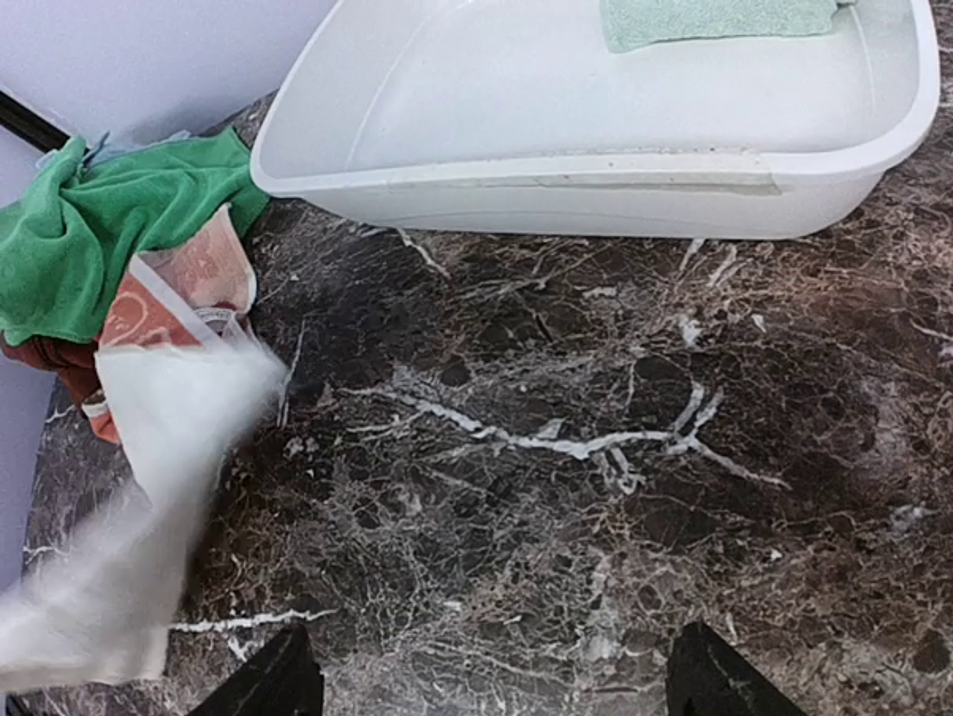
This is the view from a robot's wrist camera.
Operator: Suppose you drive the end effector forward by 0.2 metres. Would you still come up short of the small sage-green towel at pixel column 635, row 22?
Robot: yes
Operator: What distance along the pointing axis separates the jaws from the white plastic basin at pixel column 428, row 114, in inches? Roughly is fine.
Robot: approximately 13 inches
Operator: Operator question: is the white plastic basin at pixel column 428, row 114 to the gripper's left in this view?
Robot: yes
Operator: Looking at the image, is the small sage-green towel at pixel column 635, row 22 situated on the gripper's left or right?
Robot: right
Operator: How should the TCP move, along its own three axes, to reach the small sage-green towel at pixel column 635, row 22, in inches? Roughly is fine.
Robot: 3 inches to the right / 6 inches up / 10 inches forward
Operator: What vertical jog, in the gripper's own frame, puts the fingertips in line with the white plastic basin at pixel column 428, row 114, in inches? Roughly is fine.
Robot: 4 inches up
